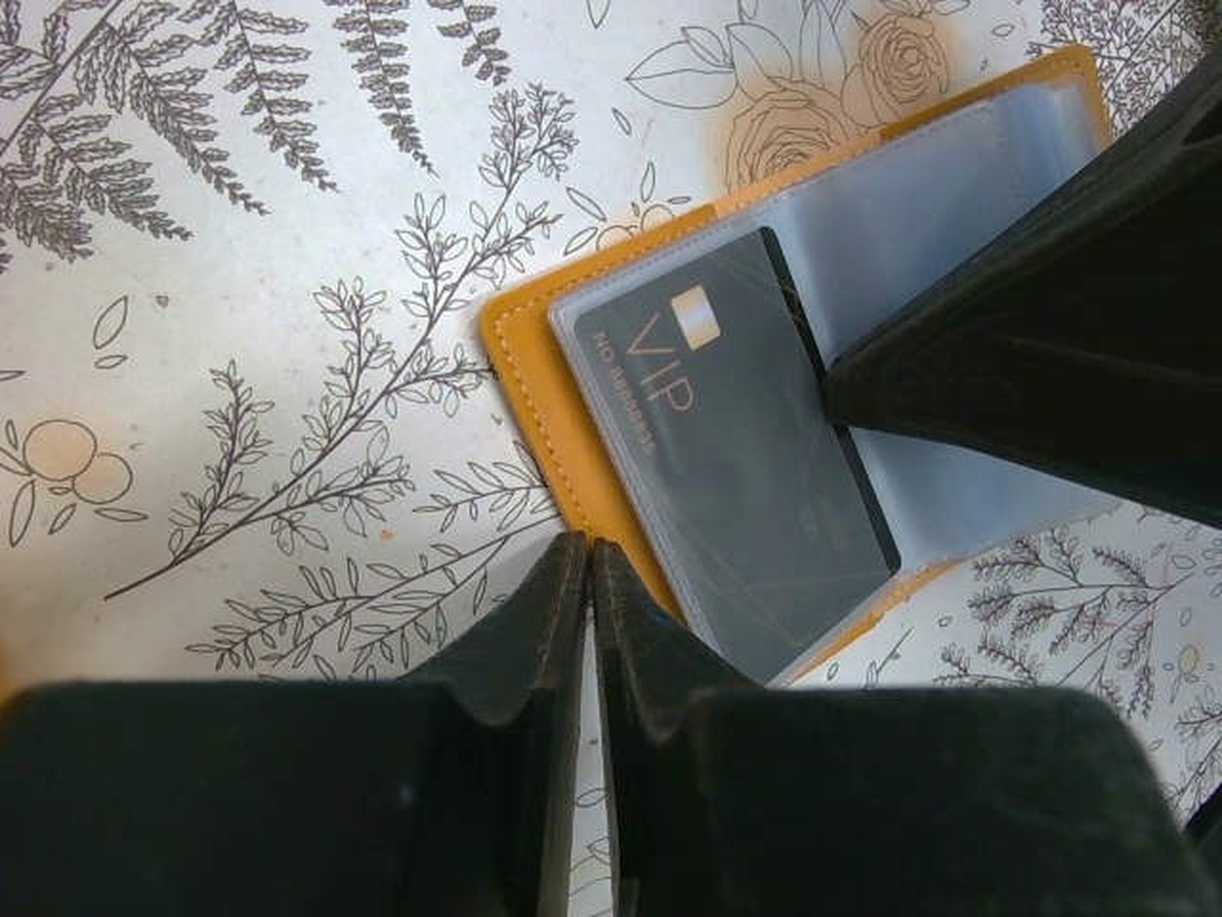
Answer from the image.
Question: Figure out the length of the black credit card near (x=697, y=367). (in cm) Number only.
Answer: 8.7

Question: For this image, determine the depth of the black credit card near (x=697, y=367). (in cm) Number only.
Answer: 15.3

